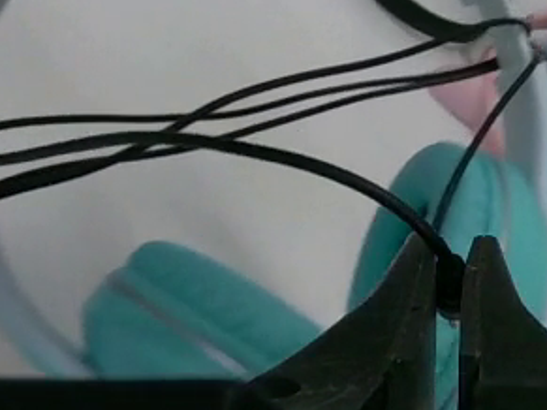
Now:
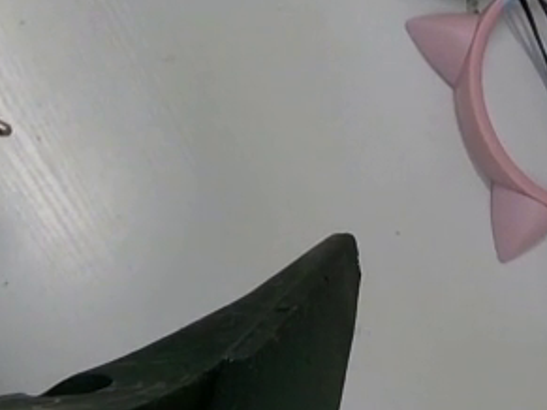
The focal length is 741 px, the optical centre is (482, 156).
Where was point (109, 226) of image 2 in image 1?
hidden
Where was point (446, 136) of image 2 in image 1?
hidden
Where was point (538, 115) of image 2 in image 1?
hidden
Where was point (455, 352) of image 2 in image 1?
hidden
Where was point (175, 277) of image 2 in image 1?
hidden
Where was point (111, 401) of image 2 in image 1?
on the gripper
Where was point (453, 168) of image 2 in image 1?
hidden
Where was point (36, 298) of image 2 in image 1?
hidden
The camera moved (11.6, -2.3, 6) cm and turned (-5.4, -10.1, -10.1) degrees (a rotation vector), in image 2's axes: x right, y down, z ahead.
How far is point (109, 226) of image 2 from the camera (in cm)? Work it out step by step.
Same point in image 1: hidden, so can't triangulate
Depth ≈ 37.2 cm
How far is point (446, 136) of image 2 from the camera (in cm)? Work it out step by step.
Same point in image 1: hidden, so can't triangulate
Depth ≈ 48.5 cm
